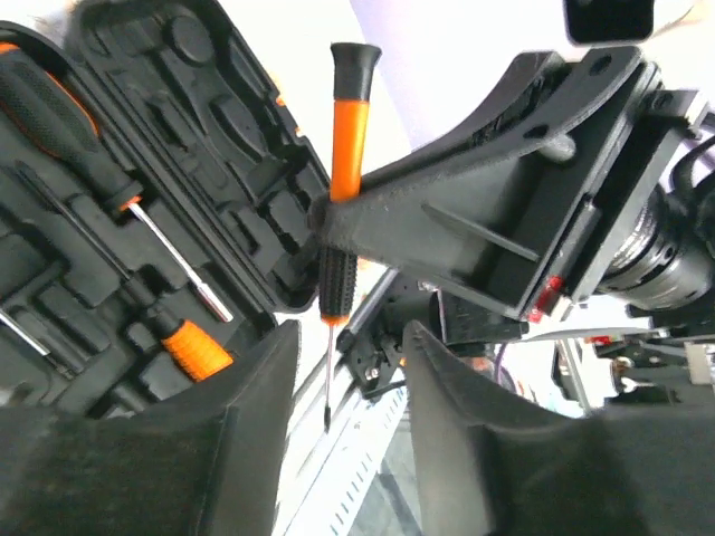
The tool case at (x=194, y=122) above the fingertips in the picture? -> Yes.
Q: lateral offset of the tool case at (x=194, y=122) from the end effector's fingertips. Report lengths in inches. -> Left by 4.8 in.
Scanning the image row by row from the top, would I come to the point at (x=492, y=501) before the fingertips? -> No.
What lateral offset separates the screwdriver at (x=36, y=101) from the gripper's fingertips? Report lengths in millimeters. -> Left by 166 mm.
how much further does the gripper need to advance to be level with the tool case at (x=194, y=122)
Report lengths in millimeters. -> About 219 mm.
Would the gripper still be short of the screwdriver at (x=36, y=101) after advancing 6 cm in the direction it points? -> Yes.
